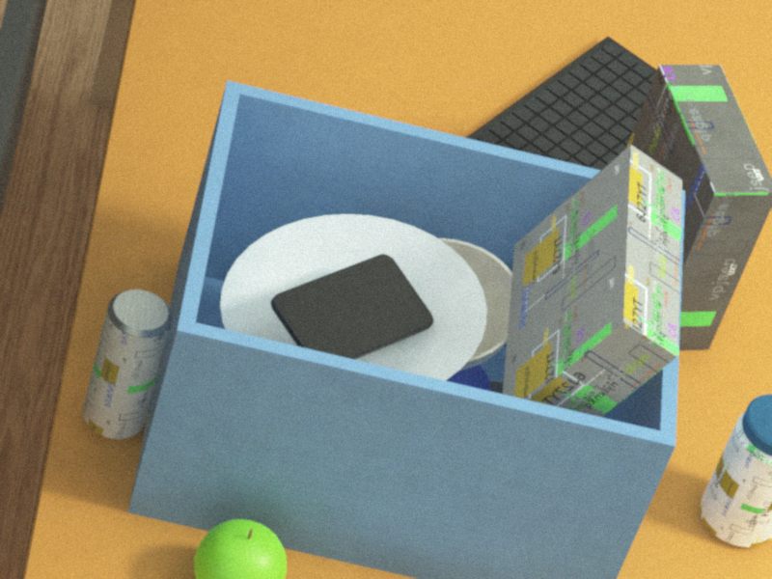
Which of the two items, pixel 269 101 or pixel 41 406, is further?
pixel 41 406

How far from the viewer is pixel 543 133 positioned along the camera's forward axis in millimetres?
3055

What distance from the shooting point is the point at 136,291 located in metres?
2.61

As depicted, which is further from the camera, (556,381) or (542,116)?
(542,116)

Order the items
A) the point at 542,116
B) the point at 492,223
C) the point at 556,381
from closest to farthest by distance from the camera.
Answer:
the point at 556,381
the point at 492,223
the point at 542,116

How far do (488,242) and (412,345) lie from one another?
0.598 feet

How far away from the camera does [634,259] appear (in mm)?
2534

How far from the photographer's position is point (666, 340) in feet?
8.19

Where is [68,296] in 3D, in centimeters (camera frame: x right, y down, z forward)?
(-38.2, 0.9, 386.2)

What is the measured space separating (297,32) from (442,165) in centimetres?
42.9

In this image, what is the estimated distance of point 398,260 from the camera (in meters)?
2.69

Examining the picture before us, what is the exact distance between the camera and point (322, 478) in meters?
2.57

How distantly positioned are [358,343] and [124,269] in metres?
0.33

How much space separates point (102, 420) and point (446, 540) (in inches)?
11.94

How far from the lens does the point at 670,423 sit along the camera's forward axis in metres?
2.53

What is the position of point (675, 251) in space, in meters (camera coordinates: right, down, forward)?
(0.232, -0.031, 2.579)

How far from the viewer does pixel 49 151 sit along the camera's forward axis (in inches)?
158.65
